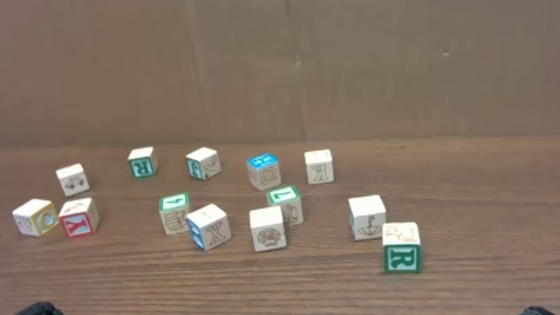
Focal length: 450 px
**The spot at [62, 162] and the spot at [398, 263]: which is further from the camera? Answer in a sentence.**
Ranking the spot at [62, 162] and the spot at [398, 263] by depth, the farther comes out as the spot at [62, 162].

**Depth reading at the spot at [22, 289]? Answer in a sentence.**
The picture puts the spot at [22, 289] at a depth of 16.7 in.

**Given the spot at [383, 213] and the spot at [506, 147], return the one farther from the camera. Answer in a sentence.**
Of the spot at [383, 213] and the spot at [506, 147], the more remote from the camera is the spot at [506, 147].

